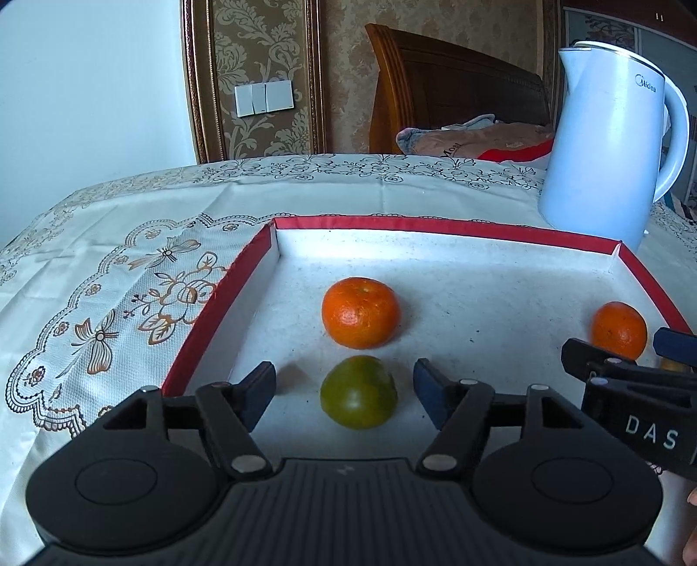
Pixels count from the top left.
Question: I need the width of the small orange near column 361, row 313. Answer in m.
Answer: 0.04 m

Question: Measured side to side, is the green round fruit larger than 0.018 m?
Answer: Yes

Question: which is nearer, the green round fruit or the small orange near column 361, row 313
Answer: The green round fruit

